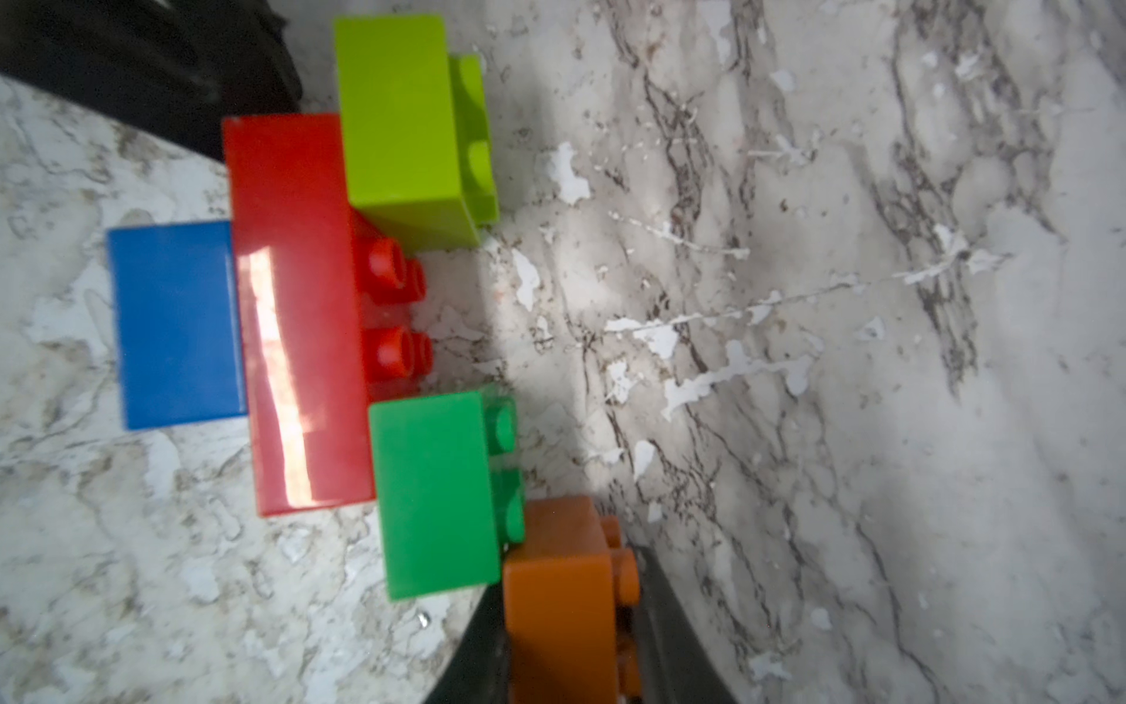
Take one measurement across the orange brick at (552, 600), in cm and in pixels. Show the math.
Physical span ≈ 2.5 cm
Edges: (503, 602), (639, 599)
Span in pixels = √((639 − 503)² + (602 − 599)²) = 136 px
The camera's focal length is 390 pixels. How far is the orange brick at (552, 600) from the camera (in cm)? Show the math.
Distance from the camera = focal length × physical span ÷ span in pixels = 390 × 2.5 ÷ 136 = 7.2 cm
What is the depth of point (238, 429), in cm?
9.4
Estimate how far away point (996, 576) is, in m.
0.11
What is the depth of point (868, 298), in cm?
11.2
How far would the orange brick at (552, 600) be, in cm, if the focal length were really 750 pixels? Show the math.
Distance from the camera = focal length × physical span ÷ span in pixels = 750 × 2.5 ÷ 136 = 13.8 cm
